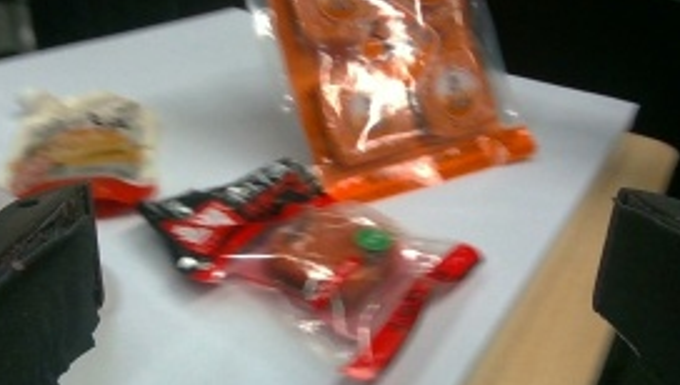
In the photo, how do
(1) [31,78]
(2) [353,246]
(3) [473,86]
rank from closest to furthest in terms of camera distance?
(2) [353,246] → (3) [473,86] → (1) [31,78]

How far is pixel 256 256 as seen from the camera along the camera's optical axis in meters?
0.253

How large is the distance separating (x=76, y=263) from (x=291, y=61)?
0.881 feet

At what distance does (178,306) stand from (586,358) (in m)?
0.195

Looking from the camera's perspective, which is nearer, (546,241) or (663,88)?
(546,241)

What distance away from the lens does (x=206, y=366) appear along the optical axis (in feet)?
0.704

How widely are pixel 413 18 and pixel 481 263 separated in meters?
0.171

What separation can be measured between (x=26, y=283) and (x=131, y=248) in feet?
0.710

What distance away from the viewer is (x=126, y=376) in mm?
206

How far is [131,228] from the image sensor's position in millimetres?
289

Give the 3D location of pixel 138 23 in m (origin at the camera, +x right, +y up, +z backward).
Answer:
(-0.952, 0.797, -2.489)

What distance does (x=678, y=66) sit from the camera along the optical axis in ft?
3.043

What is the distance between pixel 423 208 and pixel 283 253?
115 millimetres

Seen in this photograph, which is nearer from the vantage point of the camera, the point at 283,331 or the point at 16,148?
the point at 283,331

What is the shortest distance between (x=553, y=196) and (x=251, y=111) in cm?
23.4

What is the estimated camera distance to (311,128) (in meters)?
0.338

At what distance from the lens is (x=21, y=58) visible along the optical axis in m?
0.504

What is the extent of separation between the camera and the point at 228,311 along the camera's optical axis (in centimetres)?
24.2

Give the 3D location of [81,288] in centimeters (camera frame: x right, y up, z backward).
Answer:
(-4.1, -1.5, -8.3)

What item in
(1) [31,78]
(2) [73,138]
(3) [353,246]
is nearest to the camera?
(3) [353,246]

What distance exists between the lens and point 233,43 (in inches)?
23.62

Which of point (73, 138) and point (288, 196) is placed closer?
point (288, 196)

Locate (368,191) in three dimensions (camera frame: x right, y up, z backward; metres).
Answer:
(0.017, 0.001, -0.338)
